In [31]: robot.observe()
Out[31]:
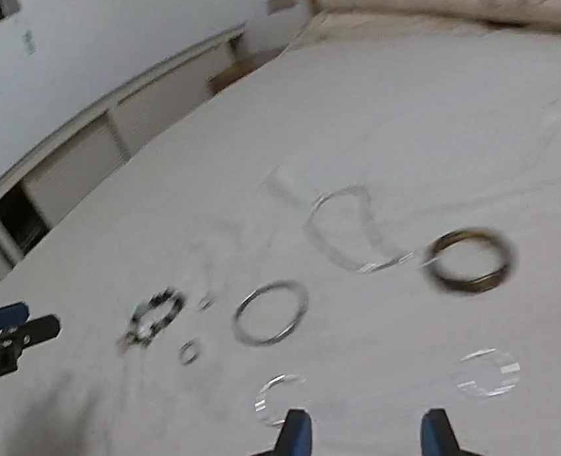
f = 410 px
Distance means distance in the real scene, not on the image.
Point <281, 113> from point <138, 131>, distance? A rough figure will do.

1042 mm

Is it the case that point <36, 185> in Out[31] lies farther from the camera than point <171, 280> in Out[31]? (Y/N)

Y

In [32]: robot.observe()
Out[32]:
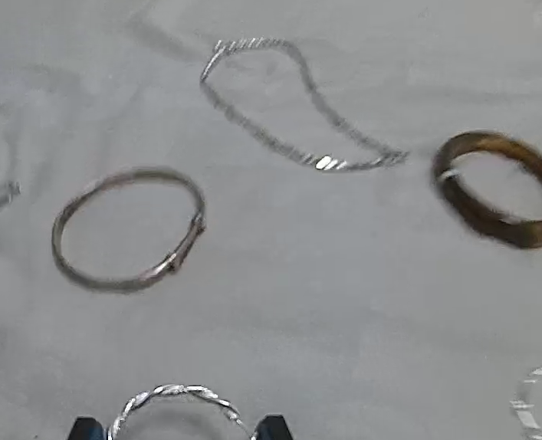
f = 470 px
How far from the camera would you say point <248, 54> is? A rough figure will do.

309 mm

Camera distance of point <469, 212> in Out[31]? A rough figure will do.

365 mm

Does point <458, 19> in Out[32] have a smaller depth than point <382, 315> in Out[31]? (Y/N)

N

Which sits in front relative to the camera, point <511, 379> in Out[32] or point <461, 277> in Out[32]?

point <511, 379> in Out[32]

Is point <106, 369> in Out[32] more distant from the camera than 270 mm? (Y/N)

N

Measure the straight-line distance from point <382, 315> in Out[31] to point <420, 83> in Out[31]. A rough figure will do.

585 mm

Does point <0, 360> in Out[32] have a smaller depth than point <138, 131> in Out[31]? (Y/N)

Y

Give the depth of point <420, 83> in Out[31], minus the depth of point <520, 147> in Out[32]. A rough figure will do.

496 mm

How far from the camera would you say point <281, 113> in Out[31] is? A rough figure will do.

798 mm

